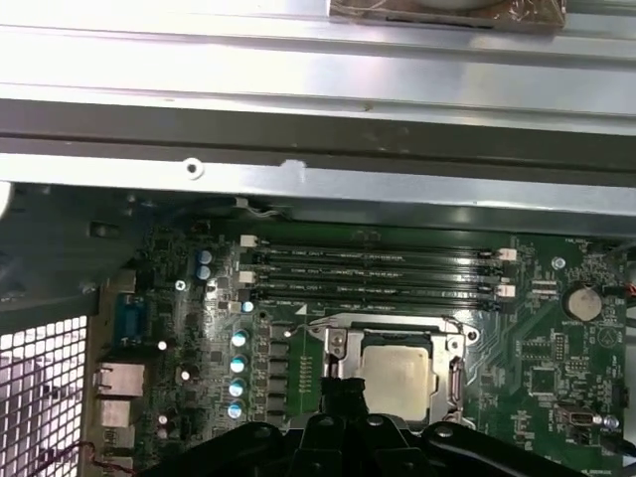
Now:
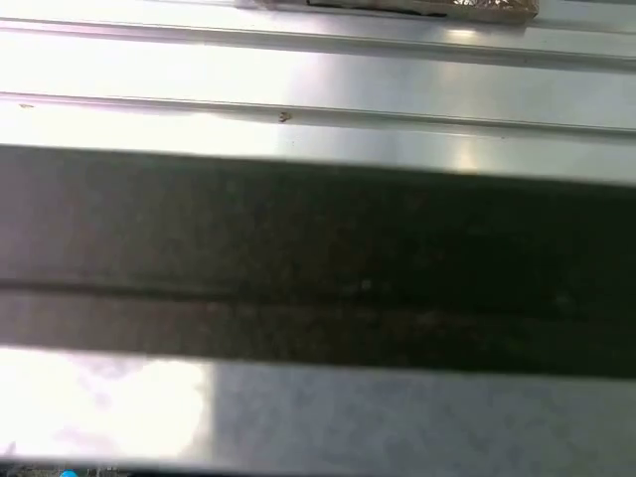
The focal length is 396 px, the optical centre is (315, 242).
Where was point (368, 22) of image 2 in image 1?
[432, 33]
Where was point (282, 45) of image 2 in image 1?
[367, 51]
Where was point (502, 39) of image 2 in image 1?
[535, 45]
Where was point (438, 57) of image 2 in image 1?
[486, 60]
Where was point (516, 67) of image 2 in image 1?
[546, 67]
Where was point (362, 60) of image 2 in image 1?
[427, 62]
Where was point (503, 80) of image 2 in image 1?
[535, 78]
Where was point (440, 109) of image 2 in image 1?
[487, 101]
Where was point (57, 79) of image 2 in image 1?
[197, 79]
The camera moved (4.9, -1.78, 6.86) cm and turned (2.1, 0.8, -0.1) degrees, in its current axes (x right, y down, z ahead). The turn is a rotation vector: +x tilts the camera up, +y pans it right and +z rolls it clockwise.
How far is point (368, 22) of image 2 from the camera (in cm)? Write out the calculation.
Match in image 1: (432, 33)
Lens distortion: small
With the camera's turn undone = (432, 33) rotated by (-2.1, -0.8, 0.1) degrees = (424, 52)
Parallax in x = 424 - 368 = 56 px
Pixels from centre = 424 - 315 = 109 px
Depth = (focal length * move right - pixels from centre * move ahead) / parallax = (396 * 4.9 - 109 * 6.86) / 56 = (1940.4 - 747.74) / 56 = 1192.66 / 56 = 21.3 cm
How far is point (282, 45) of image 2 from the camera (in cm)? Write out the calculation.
Match in image 1: (367, 51)
Lens distortion: small
With the camera's turn undone = (367, 51) rotated by (-2.1, -0.8, 0.1) degrees = (361, 69)
Parallax in x = 361 - 282 = 79 px
Pixels from centre = 361 - 315 = 46 px
Depth = (focal length * move right - pixels from centre * move ahead) / parallax = (396 * 4.9 - 46 * 6.86) / 79 = (1940.4 - 315.56) / 79 = 1624.84 / 79 = 20.6 cm
